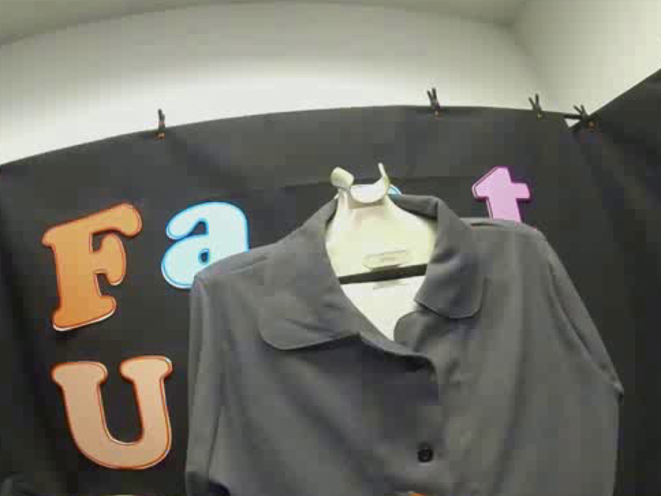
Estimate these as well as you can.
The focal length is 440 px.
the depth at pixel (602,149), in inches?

I'd say 49.8 in.

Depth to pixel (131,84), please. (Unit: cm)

I'd estimate 166.6 cm.

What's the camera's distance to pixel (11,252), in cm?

Somewhere near 94.3 cm.

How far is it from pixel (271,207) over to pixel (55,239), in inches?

About 22.3 in.

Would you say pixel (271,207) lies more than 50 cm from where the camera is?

yes

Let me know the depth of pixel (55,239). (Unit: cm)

It's 96.9 cm away.

